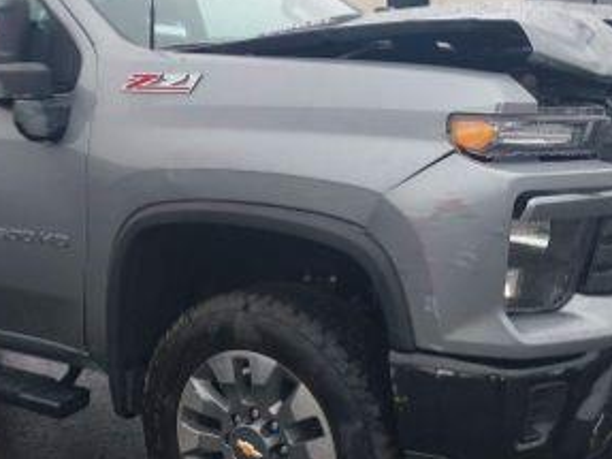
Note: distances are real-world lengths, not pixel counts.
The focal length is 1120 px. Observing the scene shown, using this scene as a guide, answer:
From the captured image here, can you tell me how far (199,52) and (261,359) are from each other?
914mm

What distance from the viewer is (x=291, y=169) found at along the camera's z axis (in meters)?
2.87

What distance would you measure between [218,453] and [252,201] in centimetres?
75

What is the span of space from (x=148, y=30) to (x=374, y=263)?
4.06 feet

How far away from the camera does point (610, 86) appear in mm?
2932

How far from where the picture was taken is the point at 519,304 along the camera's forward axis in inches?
107

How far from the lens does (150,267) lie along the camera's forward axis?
330 centimetres

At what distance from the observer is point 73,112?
3.35 m

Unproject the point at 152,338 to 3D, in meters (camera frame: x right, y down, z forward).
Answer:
(-0.48, 0.34, 3.43)

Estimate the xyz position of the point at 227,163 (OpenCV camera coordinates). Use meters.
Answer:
(-0.21, -0.18, 2.99)

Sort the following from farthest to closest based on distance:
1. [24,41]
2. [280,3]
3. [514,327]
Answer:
1. [280,3]
2. [24,41]
3. [514,327]

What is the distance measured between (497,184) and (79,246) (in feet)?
4.40

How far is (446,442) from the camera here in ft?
8.92

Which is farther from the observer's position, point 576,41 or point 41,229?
point 41,229

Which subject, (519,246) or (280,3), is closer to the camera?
(519,246)

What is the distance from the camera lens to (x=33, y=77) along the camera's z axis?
3.21 meters

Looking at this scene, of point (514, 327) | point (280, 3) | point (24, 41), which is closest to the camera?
point (514, 327)

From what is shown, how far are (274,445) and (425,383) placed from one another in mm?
529

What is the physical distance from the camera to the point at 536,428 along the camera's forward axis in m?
2.71

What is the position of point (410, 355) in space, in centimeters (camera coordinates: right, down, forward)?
(25, 31, 276)

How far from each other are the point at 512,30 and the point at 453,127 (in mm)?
320

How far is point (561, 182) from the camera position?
2.68 metres

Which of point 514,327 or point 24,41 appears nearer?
point 514,327
